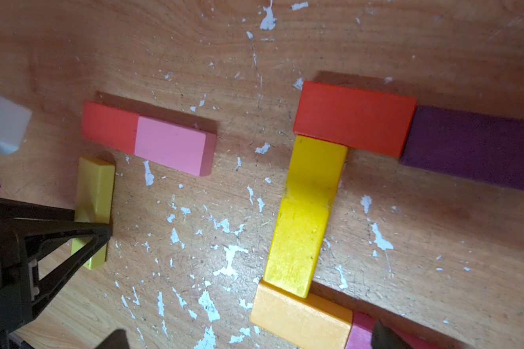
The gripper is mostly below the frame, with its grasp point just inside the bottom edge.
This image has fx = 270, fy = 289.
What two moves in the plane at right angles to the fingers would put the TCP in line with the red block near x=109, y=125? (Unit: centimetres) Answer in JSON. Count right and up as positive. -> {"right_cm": -11.5, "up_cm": 3.6}
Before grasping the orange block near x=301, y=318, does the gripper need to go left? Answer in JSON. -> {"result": false}
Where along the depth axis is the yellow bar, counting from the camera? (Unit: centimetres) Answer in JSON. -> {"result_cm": 16.0}
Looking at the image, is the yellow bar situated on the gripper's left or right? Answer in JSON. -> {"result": "right"}
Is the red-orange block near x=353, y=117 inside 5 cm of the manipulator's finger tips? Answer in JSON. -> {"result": false}
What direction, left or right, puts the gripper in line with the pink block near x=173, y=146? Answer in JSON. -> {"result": "left"}
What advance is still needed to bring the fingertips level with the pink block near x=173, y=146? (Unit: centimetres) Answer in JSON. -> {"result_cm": 12.1}
